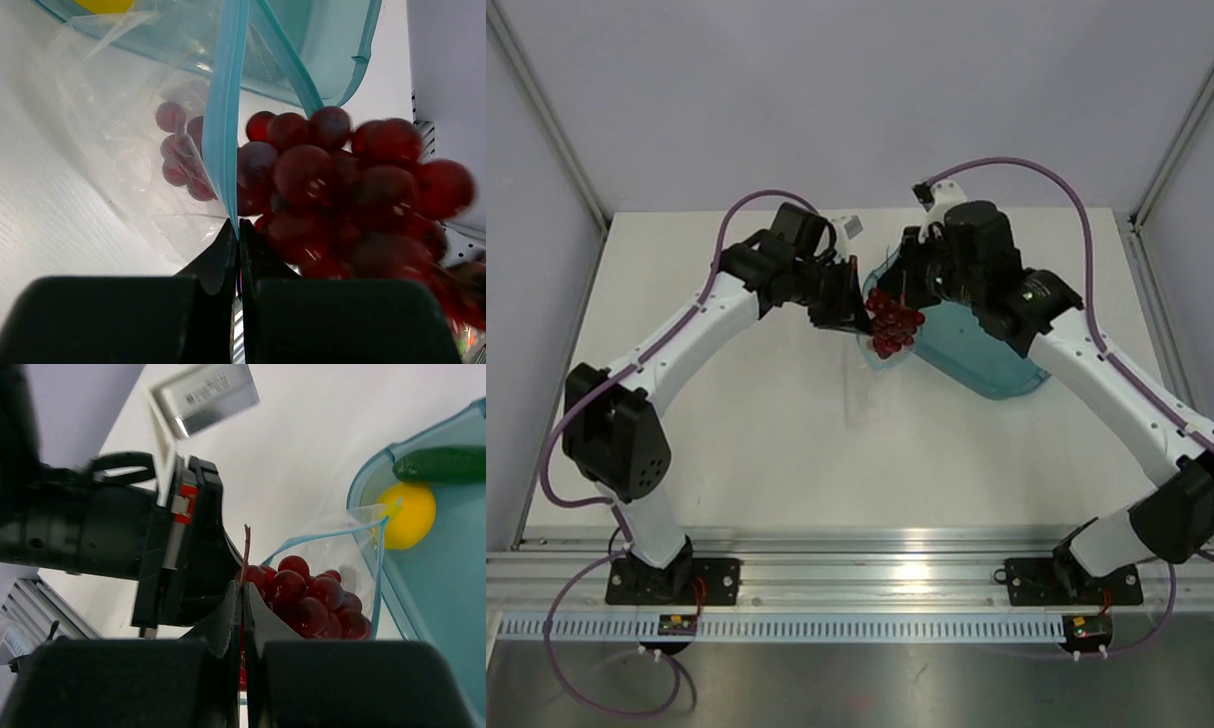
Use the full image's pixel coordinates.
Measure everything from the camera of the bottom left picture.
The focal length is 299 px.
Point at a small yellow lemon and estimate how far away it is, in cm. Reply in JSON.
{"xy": [407, 513], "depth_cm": 33.4}
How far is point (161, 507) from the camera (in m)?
0.144
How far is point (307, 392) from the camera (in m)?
0.481
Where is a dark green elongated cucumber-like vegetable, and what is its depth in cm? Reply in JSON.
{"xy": [444, 462], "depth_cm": 31.3}
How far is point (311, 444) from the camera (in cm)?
46.1
